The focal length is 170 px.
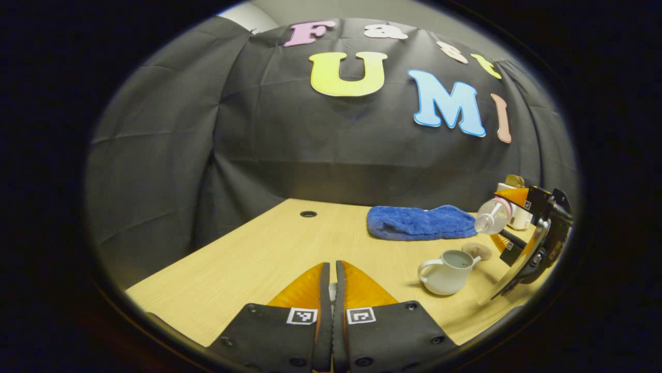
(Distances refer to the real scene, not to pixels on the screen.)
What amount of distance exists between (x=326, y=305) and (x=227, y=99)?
93.0 centimetres

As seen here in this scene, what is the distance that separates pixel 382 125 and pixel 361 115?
0.089 metres

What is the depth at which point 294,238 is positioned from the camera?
39.9 cm

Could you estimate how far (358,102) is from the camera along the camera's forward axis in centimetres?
54.6

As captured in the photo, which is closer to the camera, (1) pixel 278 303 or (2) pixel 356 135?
(1) pixel 278 303

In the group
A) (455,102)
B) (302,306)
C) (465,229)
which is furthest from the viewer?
(455,102)

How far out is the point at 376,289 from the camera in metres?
0.085

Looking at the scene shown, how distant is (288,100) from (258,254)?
0.642 m

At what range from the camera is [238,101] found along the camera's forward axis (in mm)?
586

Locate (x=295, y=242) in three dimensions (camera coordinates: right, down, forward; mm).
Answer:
(-87, 145, 378)

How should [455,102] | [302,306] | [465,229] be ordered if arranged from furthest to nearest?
[455,102] → [465,229] → [302,306]

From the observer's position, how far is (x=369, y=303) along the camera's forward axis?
2.78 inches

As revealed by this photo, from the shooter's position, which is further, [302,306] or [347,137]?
[347,137]

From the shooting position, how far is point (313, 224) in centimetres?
49.1

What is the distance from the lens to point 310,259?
1.025 ft

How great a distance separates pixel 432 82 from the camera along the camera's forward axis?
461 mm

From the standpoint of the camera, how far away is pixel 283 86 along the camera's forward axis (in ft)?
1.858

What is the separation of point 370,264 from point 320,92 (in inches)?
26.50

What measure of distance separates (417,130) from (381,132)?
145 mm

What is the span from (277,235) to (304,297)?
358 mm

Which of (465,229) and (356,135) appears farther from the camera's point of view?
(356,135)

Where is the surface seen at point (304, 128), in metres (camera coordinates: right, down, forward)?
(-0.105, -0.270, 0.596)

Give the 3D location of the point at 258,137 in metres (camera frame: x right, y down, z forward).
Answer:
(-0.312, -0.259, 0.631)
